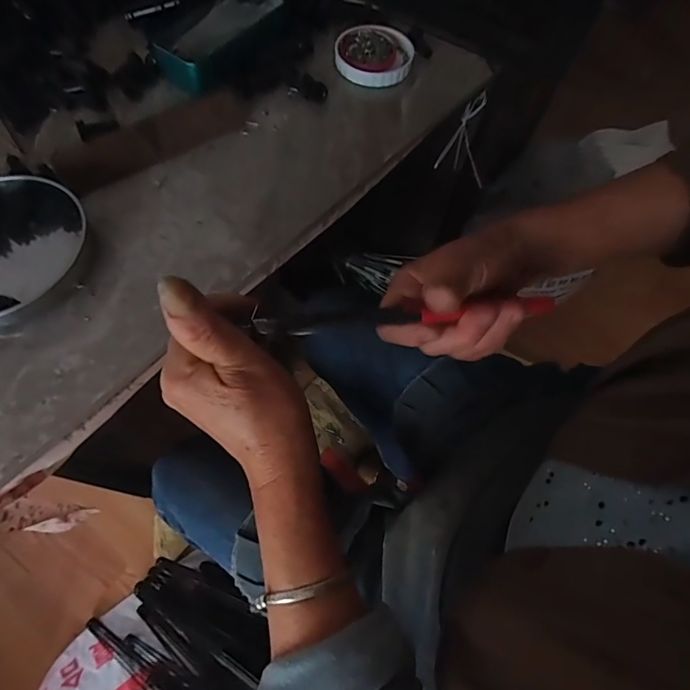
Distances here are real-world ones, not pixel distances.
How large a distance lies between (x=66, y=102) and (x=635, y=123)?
2.970ft

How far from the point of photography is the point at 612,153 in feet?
2.407

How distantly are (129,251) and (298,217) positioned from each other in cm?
15.4

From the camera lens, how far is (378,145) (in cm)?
44.1

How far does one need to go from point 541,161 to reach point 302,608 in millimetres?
1007

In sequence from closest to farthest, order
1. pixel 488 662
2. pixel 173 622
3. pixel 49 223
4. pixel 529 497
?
pixel 488 662
pixel 529 497
pixel 49 223
pixel 173 622

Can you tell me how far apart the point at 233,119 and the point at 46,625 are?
1.087 m

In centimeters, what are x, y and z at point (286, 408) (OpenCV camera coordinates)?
(-3.2, 3.4, 22.9)

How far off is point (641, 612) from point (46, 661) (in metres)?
1.170

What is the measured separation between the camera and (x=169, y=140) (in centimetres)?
41.9

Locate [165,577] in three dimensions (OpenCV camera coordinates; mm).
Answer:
(-381, 494, 895)

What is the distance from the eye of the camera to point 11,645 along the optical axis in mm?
876

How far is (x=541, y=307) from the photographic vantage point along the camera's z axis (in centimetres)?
28.6

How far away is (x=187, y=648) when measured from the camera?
0.857 m

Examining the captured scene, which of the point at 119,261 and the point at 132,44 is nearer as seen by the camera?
the point at 119,261

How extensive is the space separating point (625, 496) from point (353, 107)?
0.447m

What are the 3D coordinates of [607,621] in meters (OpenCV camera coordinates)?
(0.100, 0.106, 0.161)

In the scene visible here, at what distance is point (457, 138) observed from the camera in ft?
2.635

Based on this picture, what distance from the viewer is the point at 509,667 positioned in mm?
172

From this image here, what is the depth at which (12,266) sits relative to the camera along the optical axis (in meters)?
0.376

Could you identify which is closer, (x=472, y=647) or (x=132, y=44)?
(x=472, y=647)

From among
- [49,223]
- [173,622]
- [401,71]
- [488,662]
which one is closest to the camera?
[488,662]

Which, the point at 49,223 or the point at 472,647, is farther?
the point at 49,223
